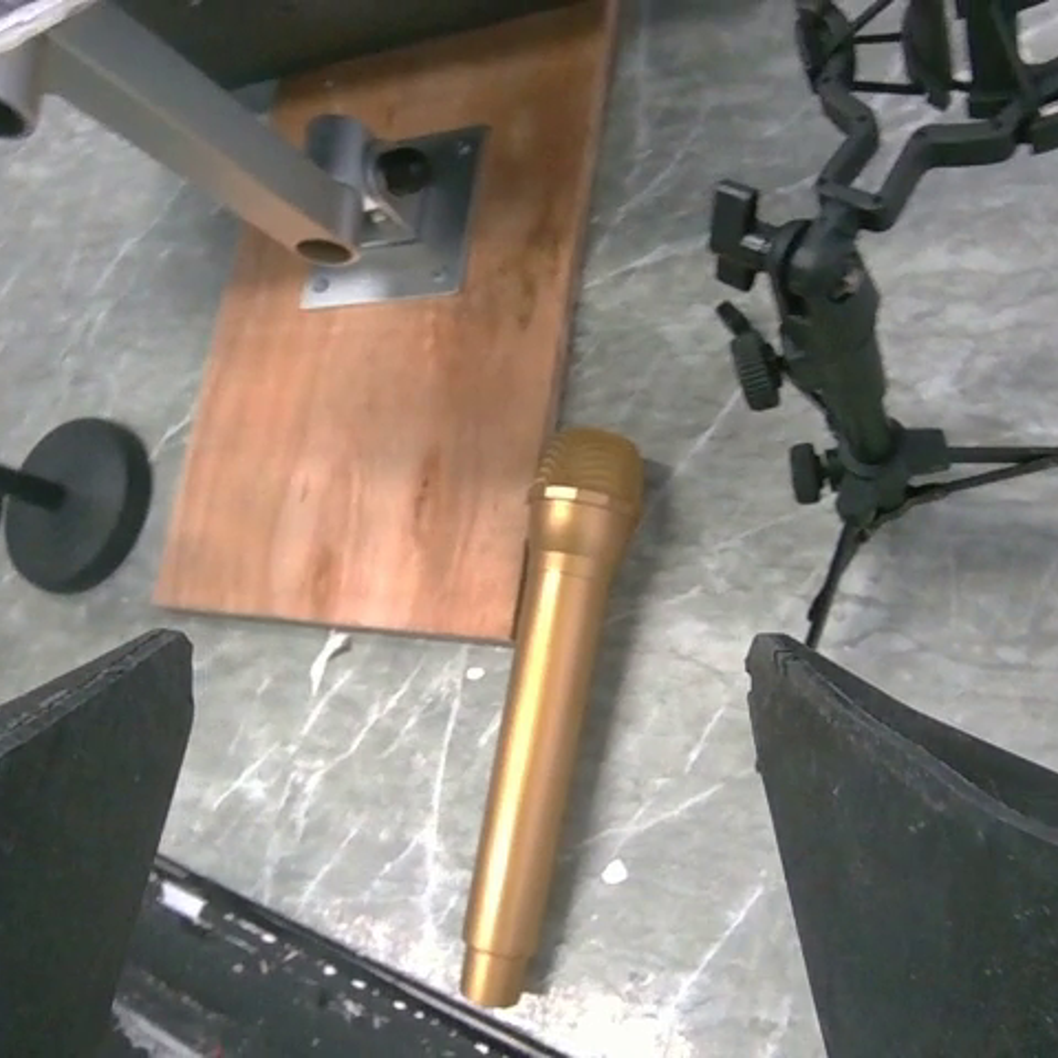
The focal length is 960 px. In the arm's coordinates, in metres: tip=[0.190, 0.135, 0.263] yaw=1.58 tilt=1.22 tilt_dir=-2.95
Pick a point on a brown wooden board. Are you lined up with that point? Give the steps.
Brown wooden board: at (378, 406)
Spot straight below the gripper: (793, 755)
Error right in the picture ≈ -0.188 m
Error up in the picture ≈ 0.179 m
Picture right, in the arm's axes = (cos(yaw), sin(yaw)) = (cos(1.58), sin(1.58)) = (-0.009, 1.000)
Picture up, in the arm's axes = (-sin(yaw), cos(yaw)) = (-1.000, -0.009)
Move = error right × picture right + error up × picture up = -0.188 × (-0.009, 1.000) + 0.179 × (-1.000, -0.009) = (-0.177, -0.190) m
Target = tip + move = (0.190, 0.135) + (-0.177, -0.190) = (0.013, -0.055) m
Distance to move = √((-0.177)² + (-0.190)²) = 0.260 m
Lined up (within 0.02 m)? 0.260 ≥ 0.02, so no
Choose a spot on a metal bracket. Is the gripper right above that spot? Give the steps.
Metal bracket: at (417, 175)
Spot straight below the gripper: (793, 755)
Error right in the picture ≈ -0.145 m
Error up in the picture ≈ 0.279 m
Picture right, in the arm's axes = (cos(yaw), sin(yaw)) = (cos(1.58), sin(1.58)) = (-0.009, 1.000)
Picture up, in the arm's axes = (-sin(yaw), cos(yaw)) = (-1.000, -0.009)
Move = error right × picture right + error up × picture up = -0.145 × (-0.009, 1.000) + 0.279 × (-1.000, -0.009) = (-0.278, -0.148) m
Target = tip + move = (0.190, 0.135) + (-0.278, -0.148) = (-0.088, -0.013) m
Distance to move = √((-0.278)² + (-0.148)²) = 0.315 m
Lined up (within 0.02 m)? 0.315 ≥ 0.02, so no
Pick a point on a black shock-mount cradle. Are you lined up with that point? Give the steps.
Black shock-mount cradle: at (1039, 104)
Spot straight below the gripper: (793, 755)
Error right in the picture ≈ 0.098 m
Error up in the picture ≈ 0.118 m
Picture right, in the arm's axes = (cos(yaw), sin(yaw)) = (cos(1.58), sin(1.58)) = (-0.009, 1.000)
Picture up, in the arm's axes = (-sin(yaw), cos(yaw)) = (-1.000, -0.009)
Move = error right × picture right + error up × picture up = 0.098 × (-0.009, 1.000) + 0.118 × (-1.000, -0.009) = (-0.119, 0.097) m
Target = tip + move = (0.190, 0.135) + (-0.119, 0.097) = (0.071, 0.232) m
Distance to move = √((-0.119)² + 0.097²) = 0.154 m
Lined up (within 0.02 m)? 0.154 ≥ 0.02, so no
